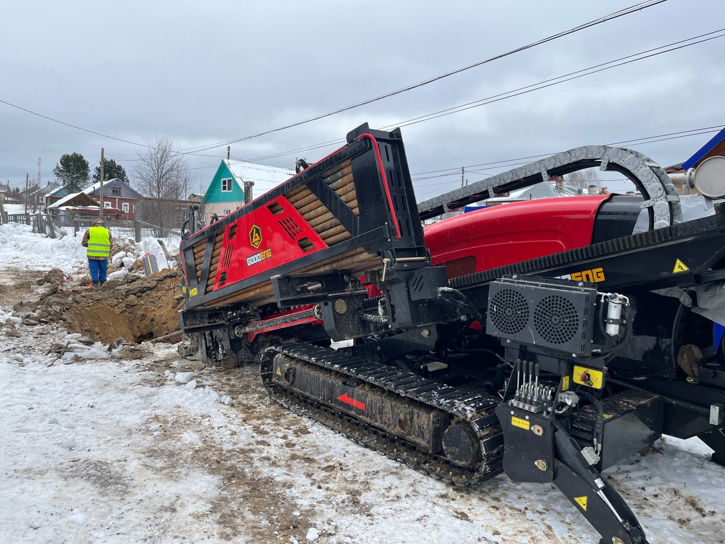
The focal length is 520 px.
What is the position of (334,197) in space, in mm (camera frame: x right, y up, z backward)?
(-222, 584, -4117)

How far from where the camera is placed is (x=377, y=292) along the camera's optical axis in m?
4.86

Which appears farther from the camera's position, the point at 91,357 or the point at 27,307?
the point at 27,307

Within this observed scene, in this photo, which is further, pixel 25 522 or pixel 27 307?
pixel 27 307

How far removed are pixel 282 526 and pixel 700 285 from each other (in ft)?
8.90

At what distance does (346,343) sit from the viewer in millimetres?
7613

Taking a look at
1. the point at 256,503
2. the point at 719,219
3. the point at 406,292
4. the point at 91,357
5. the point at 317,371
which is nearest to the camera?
the point at 719,219

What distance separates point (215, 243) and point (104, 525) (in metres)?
3.39

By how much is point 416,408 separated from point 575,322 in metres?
1.42

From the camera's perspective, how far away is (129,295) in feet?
30.0

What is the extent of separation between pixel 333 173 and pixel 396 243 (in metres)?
0.83

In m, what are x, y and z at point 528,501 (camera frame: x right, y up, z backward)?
(1.04, -1.43, -3.26)

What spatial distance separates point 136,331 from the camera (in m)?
8.46

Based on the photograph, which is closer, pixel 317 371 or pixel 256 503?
pixel 256 503

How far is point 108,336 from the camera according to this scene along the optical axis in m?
8.08

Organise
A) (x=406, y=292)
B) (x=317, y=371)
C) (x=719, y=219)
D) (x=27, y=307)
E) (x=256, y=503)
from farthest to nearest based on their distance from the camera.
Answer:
1. (x=27, y=307)
2. (x=317, y=371)
3. (x=406, y=292)
4. (x=256, y=503)
5. (x=719, y=219)

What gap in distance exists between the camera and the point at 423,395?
3627mm

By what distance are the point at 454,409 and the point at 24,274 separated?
47.8ft

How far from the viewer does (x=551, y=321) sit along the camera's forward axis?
2.75 meters

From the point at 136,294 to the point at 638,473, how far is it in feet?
26.7

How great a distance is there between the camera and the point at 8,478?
3.30m

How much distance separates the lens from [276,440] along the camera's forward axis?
13.8 ft

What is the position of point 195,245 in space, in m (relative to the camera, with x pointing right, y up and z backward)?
(-1.97, 0.31, -6.16)
